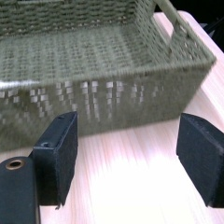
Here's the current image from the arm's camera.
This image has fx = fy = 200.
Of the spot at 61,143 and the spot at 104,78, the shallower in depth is the spot at 61,143.
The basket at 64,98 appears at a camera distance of 8.3 in.
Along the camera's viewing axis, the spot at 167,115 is 11.9 in out.
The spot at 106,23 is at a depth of 17.5 in.
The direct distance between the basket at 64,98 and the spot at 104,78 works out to 1.9 in.
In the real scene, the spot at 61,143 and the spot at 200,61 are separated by 8.1 in, point to point.
